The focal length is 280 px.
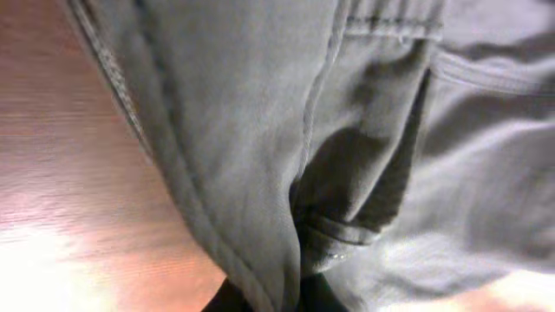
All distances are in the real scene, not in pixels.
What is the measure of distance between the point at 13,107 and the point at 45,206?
0.055 metres

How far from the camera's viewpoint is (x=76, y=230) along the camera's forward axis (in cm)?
16.3

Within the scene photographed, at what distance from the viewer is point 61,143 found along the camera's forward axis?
0.466 ft

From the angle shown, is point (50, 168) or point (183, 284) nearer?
point (50, 168)

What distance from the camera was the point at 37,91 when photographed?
13.0cm

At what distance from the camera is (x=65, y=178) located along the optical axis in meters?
0.150

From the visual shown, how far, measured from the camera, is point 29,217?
0.498 feet

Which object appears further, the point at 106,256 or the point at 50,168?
the point at 106,256

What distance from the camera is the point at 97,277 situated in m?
0.180

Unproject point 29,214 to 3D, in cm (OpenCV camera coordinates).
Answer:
(-13.5, 3.1, 15.1)

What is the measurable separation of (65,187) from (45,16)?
0.084m

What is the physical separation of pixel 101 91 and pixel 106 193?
58mm

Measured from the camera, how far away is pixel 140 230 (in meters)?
0.175

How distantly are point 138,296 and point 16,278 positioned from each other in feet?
0.227

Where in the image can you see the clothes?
(364, 130)

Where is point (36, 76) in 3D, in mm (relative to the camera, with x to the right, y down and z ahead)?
(-111, -37, 128)

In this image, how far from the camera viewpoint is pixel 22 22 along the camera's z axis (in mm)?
119

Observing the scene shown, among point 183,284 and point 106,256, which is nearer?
point 106,256
